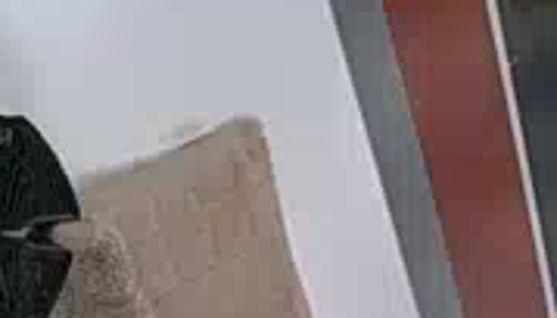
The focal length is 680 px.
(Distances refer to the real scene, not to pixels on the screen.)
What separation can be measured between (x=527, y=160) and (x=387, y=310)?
9.262 ft

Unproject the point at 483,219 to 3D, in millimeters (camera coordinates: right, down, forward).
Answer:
(830, 247, 2692)

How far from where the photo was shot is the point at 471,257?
2.56m

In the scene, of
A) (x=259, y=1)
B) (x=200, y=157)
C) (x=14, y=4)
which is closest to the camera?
(x=14, y=4)

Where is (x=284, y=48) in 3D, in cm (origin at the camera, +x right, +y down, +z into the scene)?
(0.4, -7.1, 45.0)

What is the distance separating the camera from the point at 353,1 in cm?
204.6

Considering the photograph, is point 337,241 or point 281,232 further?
point 337,241

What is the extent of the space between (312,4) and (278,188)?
136 mm

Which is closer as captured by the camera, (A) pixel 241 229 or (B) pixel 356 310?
(A) pixel 241 229

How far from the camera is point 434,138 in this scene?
239.6cm

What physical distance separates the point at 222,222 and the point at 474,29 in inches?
101.41

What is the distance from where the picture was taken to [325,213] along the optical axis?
47.1 cm

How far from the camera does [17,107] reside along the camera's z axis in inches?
11.83

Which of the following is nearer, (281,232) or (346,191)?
(281,232)

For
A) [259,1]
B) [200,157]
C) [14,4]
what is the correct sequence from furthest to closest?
[259,1] → [200,157] → [14,4]

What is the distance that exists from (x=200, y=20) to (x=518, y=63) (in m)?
2.98

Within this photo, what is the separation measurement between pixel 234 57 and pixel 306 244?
0.13 meters

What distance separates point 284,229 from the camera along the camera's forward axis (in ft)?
1.35

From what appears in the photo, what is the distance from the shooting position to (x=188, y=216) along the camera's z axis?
34.6 centimetres

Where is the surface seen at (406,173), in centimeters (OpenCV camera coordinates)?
(41.9, 4.9, 221.1)

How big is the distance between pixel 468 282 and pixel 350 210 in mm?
2185

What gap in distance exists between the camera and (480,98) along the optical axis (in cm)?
273.9

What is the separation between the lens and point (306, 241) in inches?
17.73
